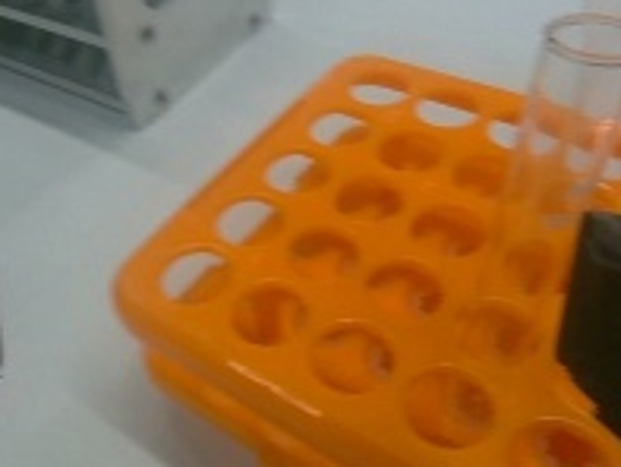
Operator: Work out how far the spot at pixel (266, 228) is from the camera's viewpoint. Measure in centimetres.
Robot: ~18.1 centimetres.
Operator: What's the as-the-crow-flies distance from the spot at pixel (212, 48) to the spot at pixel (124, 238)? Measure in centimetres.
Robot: ~11.2 centimetres.
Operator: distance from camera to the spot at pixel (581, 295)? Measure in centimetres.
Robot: ~9.5 centimetres.
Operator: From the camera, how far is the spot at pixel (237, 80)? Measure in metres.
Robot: ~0.312 metres.
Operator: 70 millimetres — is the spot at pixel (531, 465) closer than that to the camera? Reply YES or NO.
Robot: NO.
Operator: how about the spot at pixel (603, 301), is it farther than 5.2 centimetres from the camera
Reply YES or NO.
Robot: YES.
